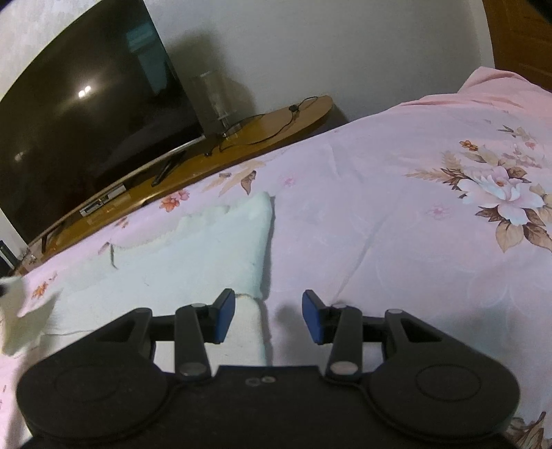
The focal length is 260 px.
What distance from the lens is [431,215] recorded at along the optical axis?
0.210m

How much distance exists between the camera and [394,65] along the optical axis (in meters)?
0.906

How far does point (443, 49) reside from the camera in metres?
0.826

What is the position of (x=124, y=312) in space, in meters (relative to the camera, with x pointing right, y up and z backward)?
(-0.171, -0.085, -0.250)

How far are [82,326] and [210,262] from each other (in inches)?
8.09

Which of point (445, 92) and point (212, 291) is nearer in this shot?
point (212, 291)

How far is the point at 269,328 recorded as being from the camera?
0.603 feet

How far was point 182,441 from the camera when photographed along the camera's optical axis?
34 millimetres

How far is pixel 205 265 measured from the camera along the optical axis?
0.860 feet

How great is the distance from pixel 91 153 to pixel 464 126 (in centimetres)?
110.5

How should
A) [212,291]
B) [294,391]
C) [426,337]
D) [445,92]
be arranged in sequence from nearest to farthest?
[294,391]
[426,337]
[212,291]
[445,92]

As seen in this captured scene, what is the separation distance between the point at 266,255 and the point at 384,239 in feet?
0.360

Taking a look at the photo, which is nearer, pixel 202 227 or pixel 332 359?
pixel 332 359

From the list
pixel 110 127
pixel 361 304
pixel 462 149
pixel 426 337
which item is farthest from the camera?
pixel 110 127

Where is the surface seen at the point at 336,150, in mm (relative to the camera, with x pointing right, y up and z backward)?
(95, 133, -374)

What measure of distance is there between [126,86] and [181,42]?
1.079 feet

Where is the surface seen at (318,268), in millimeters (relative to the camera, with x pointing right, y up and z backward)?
(36, -26, -214)

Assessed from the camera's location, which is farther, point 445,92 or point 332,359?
point 445,92

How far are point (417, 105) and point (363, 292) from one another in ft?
1.493

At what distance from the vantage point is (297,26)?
796 mm

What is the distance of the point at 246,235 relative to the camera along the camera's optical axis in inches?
10.90

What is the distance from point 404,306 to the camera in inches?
6.28

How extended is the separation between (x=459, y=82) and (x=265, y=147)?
118.4 centimetres
